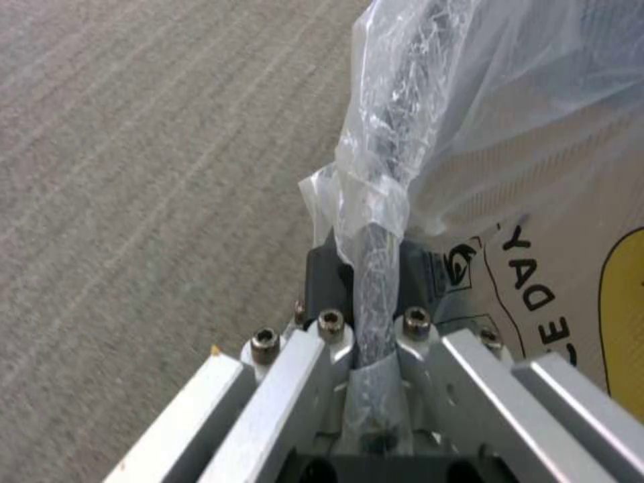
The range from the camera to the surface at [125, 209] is 500 mm.
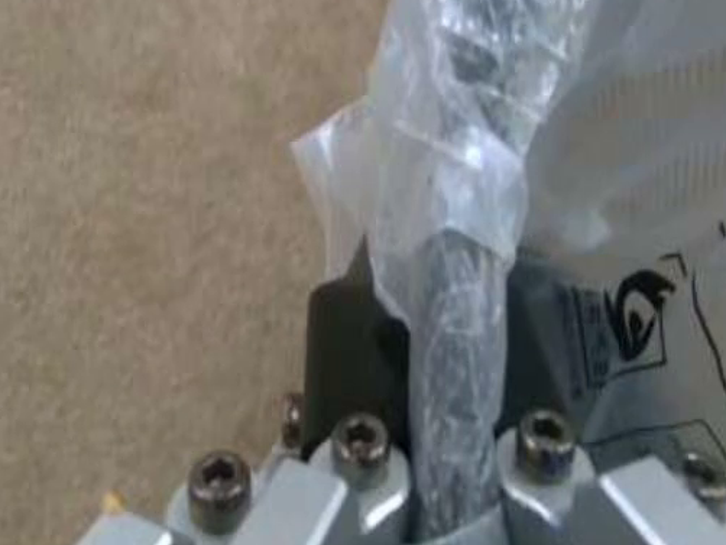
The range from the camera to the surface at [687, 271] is 245 mm.
